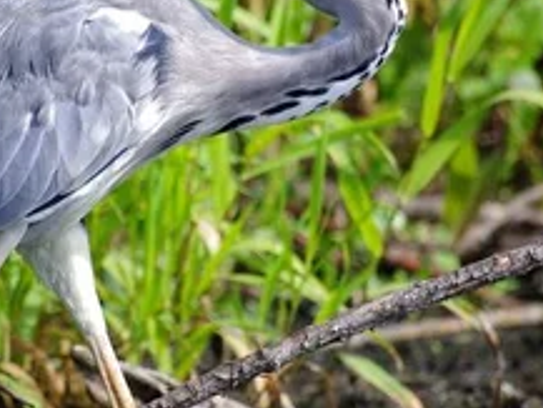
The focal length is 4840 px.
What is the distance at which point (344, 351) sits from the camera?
12.3 meters

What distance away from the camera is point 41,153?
9.40 metres

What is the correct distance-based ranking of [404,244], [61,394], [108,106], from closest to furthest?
[108,106]
[61,394]
[404,244]

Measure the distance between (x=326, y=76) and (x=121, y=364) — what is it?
1.04 meters

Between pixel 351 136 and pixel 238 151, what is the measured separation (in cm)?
151

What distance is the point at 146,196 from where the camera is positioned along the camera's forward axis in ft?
36.3

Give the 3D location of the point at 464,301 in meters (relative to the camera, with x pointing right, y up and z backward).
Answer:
(0.48, -0.24, -12.02)

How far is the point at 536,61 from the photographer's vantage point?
1589 centimetres

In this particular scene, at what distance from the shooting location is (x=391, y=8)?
392 inches

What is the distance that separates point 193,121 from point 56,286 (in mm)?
436

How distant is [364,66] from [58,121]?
75 centimetres

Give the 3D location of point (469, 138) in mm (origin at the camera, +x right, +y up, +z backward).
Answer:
(532, 175, -13028)

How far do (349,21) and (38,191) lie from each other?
2.99 feet

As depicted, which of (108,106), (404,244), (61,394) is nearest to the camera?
(108,106)

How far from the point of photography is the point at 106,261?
1122cm

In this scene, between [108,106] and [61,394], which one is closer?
[108,106]

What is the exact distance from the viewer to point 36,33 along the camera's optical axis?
955 centimetres

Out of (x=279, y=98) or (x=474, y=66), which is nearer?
(x=279, y=98)

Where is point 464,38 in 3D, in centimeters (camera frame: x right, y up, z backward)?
(46, 39, -1148)

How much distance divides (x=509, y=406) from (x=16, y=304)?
161 centimetres

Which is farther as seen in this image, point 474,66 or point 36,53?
point 474,66

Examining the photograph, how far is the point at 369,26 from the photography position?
9893mm

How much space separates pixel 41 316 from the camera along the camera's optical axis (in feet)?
37.1
